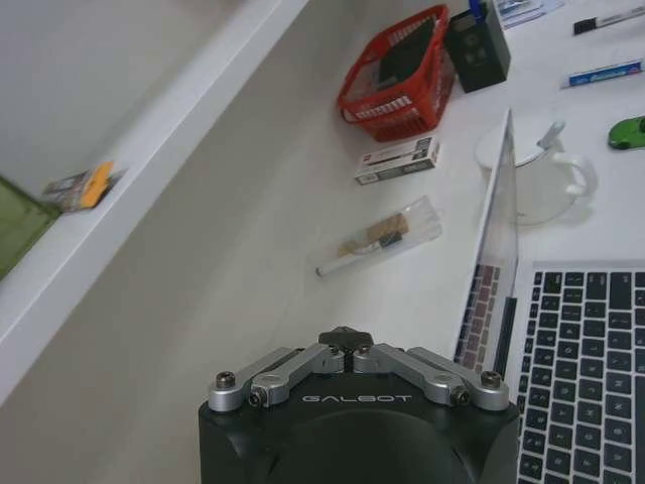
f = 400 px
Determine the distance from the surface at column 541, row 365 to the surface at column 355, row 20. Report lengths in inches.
27.7 inches

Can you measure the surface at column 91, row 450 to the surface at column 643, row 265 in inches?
22.5 inches

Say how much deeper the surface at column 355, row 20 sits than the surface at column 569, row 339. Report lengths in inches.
16.3 inches

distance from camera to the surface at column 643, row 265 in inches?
14.3 inches

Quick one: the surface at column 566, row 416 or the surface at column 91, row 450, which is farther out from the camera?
The surface at column 91, row 450

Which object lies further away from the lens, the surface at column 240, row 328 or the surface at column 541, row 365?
The surface at column 240, row 328

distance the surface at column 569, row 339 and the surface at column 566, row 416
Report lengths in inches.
2.8 inches

